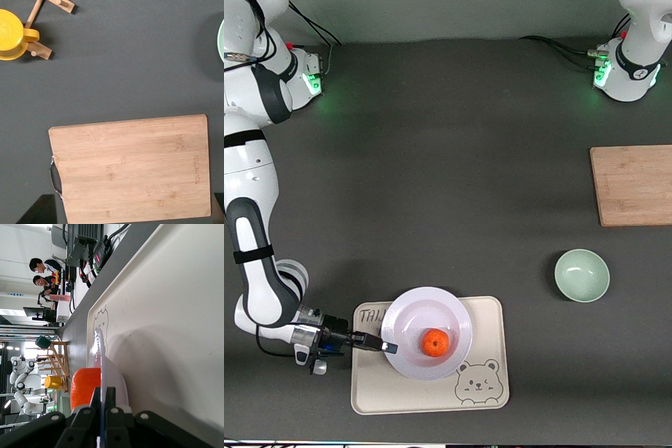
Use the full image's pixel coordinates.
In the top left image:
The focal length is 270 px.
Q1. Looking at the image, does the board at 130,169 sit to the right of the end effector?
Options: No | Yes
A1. No

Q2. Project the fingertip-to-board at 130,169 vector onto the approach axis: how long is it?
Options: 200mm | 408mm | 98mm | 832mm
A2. 408mm

